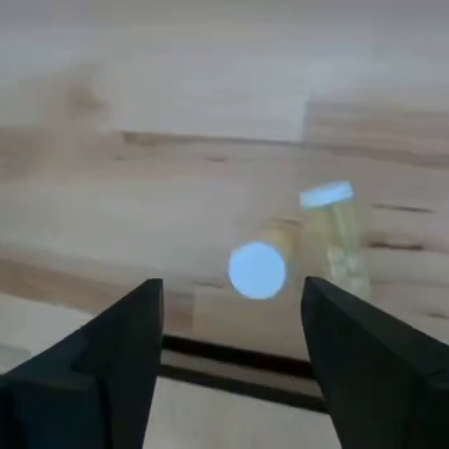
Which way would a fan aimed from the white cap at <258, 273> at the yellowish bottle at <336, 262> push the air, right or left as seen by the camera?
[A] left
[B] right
B
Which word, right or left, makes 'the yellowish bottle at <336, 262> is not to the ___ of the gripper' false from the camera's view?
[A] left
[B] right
B
